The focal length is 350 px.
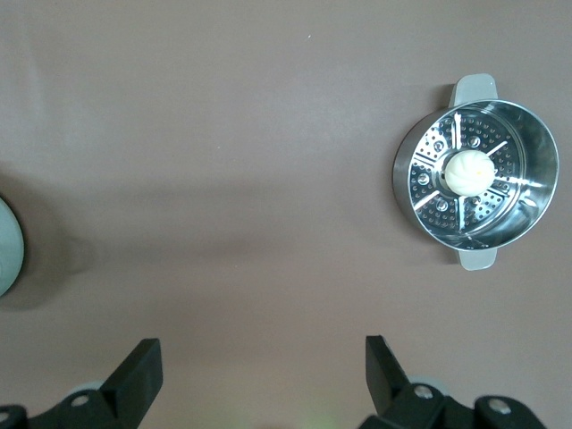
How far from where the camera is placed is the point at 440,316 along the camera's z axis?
66.7 cm

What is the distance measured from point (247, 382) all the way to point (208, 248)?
286 mm

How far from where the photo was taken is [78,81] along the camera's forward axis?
57.1 centimetres

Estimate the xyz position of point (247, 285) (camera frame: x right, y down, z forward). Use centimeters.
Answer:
(-7.7, 13.0, 64.8)

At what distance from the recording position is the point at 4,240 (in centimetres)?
58.0

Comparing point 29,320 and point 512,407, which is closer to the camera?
point 512,407

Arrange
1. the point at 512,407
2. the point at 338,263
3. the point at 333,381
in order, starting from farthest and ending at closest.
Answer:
the point at 333,381
the point at 338,263
the point at 512,407

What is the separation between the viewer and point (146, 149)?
59.6 centimetres

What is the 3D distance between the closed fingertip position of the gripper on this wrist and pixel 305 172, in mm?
465

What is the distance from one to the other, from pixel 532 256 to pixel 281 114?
535 mm

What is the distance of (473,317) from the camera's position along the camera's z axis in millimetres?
668

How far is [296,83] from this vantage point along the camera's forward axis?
57.7 centimetres

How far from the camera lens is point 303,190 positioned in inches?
24.13

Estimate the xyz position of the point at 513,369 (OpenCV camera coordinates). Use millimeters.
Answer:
(456, 311, 693)

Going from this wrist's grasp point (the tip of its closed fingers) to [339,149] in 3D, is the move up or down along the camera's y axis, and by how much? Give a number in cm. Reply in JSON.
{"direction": "up", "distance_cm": 17.4}

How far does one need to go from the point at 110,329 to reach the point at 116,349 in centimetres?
4.3

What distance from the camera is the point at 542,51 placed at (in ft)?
1.869

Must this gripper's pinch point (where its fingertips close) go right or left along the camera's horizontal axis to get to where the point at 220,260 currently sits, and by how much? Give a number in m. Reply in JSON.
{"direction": "left", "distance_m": 0.114}

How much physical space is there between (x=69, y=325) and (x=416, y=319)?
0.670 metres

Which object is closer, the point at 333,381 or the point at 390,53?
the point at 390,53

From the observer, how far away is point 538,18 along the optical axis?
0.559 m

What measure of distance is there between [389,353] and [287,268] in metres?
0.516

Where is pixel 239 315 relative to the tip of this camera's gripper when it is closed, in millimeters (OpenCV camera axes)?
(-81, 130, 496)

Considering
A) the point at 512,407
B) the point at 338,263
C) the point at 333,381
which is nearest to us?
the point at 512,407

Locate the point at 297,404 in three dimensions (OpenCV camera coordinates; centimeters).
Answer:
(1.8, 38.5, 70.2)

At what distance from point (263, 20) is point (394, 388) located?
585mm

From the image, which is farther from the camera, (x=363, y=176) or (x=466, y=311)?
(x=466, y=311)
